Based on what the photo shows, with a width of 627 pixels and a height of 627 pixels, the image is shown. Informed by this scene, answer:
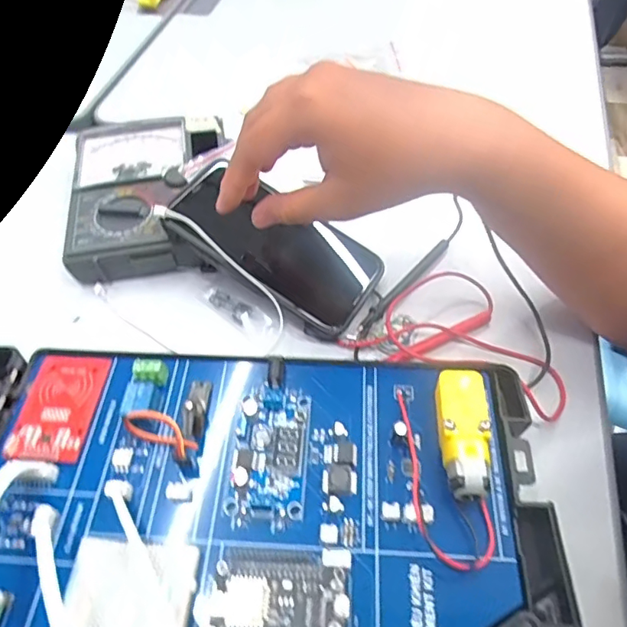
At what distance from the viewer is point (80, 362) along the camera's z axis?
30.3 cm

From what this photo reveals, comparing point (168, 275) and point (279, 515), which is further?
point (168, 275)

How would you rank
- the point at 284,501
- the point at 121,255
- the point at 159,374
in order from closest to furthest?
the point at 284,501 → the point at 159,374 → the point at 121,255

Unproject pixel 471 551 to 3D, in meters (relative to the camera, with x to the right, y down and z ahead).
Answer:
(0.075, 0.113, 0.243)

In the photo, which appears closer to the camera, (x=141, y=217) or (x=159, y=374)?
(x=159, y=374)

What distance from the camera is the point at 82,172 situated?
0.411 metres

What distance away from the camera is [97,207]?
0.381 metres

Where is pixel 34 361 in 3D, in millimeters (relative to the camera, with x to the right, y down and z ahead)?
(-165, 28, 305)

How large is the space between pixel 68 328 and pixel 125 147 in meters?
0.165

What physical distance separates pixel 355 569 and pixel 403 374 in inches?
4.21

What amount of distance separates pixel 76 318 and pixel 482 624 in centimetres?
31.4

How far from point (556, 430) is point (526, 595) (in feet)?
0.362

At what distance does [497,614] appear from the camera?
228mm

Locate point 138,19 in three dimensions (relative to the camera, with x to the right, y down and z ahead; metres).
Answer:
(-0.211, -0.355, 0.621)

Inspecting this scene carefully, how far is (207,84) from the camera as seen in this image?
0.725 meters

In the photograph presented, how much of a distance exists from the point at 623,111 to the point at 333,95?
60.48 inches

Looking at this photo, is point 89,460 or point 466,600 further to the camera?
point 89,460

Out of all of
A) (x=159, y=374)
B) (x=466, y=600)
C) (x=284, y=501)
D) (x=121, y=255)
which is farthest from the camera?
(x=121, y=255)

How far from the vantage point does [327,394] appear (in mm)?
291

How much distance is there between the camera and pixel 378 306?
1.174 ft

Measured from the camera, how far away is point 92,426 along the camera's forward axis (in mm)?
282

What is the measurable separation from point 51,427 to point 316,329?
6.59 inches

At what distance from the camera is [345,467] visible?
261mm
